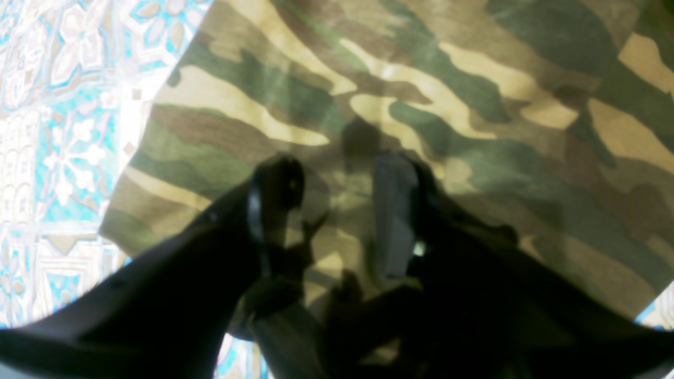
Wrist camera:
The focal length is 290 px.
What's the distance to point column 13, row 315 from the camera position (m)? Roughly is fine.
0.17 m
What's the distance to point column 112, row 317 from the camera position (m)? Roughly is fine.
0.05 m
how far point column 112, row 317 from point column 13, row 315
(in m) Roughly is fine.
0.22 m
